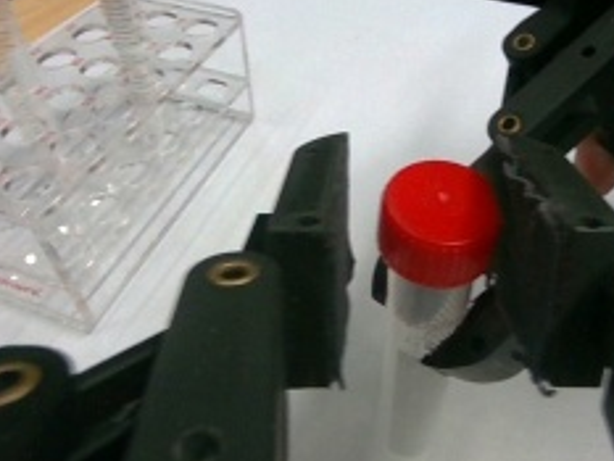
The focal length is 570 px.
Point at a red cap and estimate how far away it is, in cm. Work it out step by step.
Position in the image: (441, 212)
Endpoints: (430, 286), (448, 164)
Apparent span = sqrt((448 - 430)^2 + (286 - 164)^2) = 123 px
True span: about 2.2 cm
Depth = focal length * true span / apparent span = 570 * 2.2 / 123 = 10.2 cm
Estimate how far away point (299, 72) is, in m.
0.386
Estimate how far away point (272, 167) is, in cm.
31.9
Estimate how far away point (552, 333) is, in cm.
7.3
